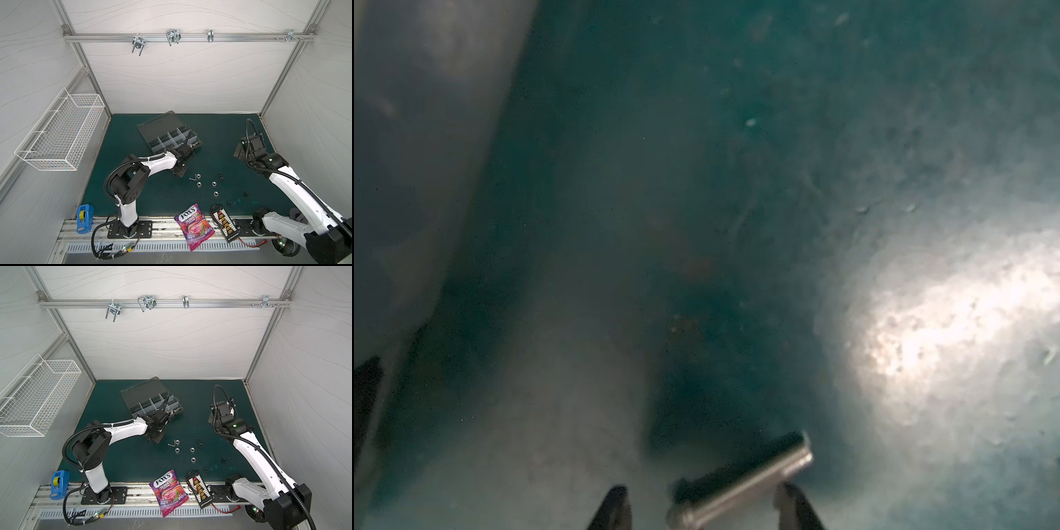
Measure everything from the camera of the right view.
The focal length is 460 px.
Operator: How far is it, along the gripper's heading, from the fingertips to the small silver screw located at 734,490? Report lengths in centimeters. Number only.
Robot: 0.9
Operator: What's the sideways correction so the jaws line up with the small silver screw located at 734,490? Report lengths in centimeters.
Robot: right 0.8
